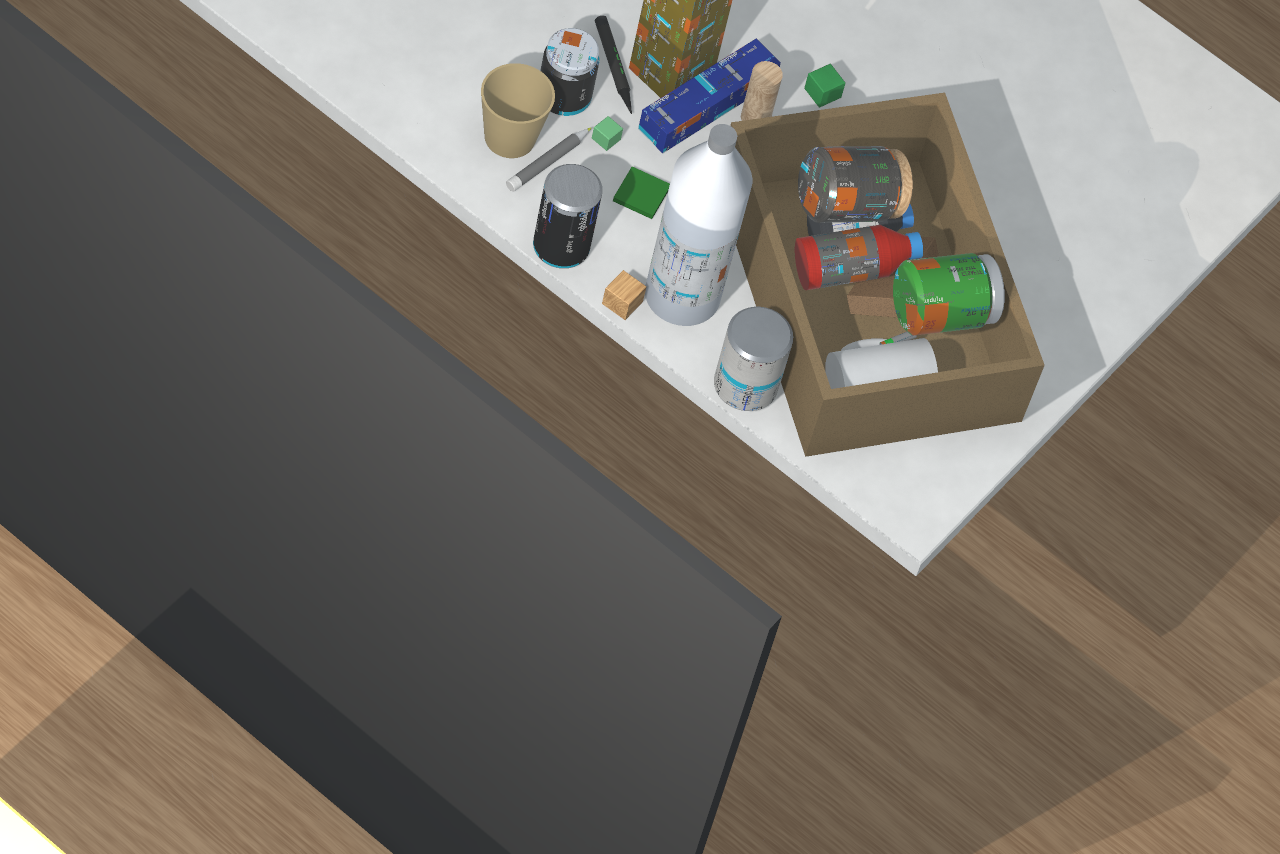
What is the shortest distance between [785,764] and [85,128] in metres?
1.360

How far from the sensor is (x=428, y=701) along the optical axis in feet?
15.365

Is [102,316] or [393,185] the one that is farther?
[393,185]

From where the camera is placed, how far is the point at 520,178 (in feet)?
15.427

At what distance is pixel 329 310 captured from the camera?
4.235 metres

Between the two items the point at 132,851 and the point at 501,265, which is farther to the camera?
the point at 501,265

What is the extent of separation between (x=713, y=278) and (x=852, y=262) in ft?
0.527

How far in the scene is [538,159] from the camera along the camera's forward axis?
4.720 m

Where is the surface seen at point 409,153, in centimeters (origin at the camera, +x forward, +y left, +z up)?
(471.8, 26.7, 31.7)

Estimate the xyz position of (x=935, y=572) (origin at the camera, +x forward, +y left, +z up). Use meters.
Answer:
(5.353, -0.388, -0.191)

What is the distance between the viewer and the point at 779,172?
4.748 meters

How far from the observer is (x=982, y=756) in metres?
5.218

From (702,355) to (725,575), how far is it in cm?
60.2

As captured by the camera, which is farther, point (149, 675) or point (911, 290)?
point (149, 675)

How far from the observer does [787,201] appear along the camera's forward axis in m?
4.750

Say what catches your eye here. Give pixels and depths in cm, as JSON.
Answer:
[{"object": "cube", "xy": [607, 133], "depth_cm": 474.0}, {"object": "block", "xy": [824, 85], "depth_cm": 481.0}]

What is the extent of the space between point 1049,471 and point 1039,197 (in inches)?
29.04

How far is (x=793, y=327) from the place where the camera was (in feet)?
14.891
